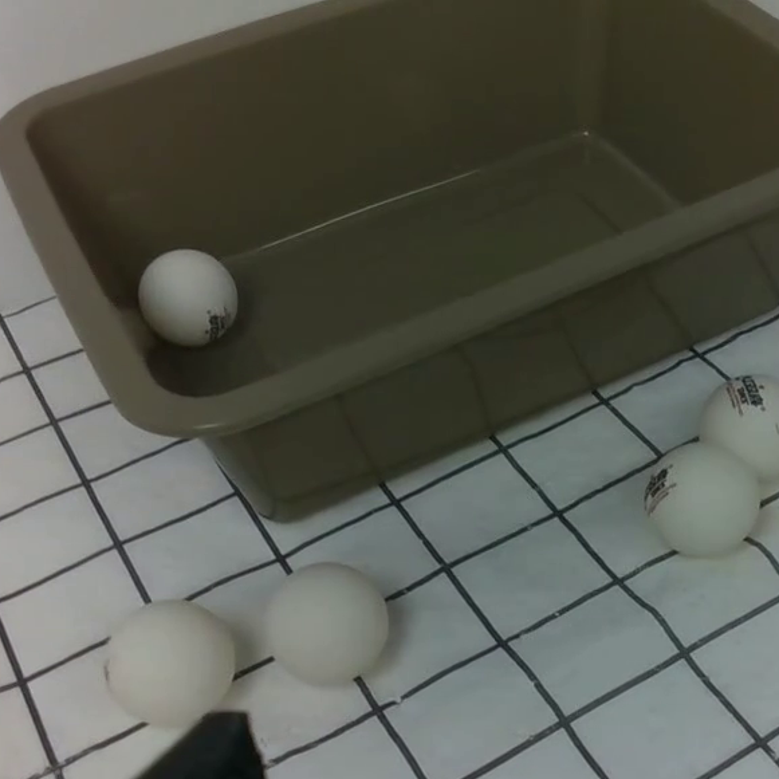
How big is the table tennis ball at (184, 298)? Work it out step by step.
Actual size ≈ 4.0 cm
Opposite edges: (138, 298), (237, 298)
Size in pixels = 237 - 138 = 99 px
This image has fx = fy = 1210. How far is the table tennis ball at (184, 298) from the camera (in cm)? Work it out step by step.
Depth = focal length × actual size / size in pixels = 1210 × 4.0 / 99 = 48.9 cm
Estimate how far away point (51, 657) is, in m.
0.416
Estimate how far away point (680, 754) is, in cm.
37.6
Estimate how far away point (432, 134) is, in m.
0.559
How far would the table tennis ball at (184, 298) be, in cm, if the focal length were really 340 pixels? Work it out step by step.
Depth = focal length × actual size / size in pixels = 340 × 4.0 / 99 = 13.7 cm
